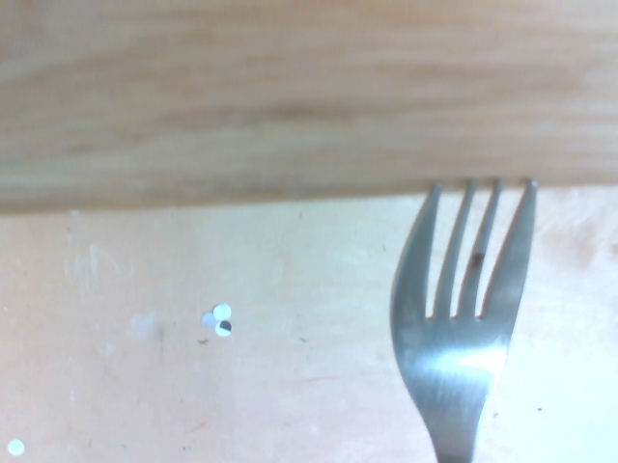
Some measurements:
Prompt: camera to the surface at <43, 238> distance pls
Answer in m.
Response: Around 0.289m.

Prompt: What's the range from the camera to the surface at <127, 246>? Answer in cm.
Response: Around 29.1cm.

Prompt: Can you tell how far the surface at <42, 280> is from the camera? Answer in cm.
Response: Around 28.9cm.

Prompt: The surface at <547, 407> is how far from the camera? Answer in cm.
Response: Around 30.1cm.

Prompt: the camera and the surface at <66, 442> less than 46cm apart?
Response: Yes.

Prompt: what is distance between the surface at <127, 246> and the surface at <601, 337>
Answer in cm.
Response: Around 24.2cm.

